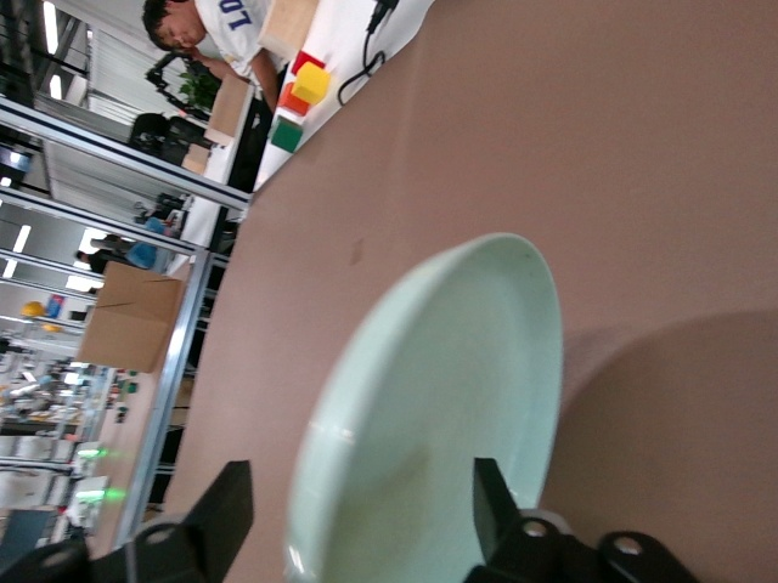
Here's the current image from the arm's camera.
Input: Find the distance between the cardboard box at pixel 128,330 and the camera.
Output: About 68.2 inches
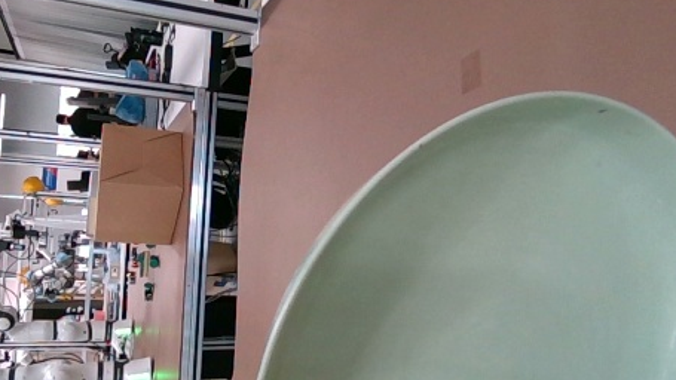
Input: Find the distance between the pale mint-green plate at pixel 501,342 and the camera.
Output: About 7.7 inches
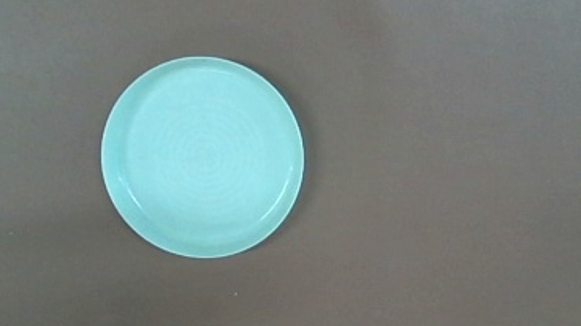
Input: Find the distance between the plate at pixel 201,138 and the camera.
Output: About 22.4 inches
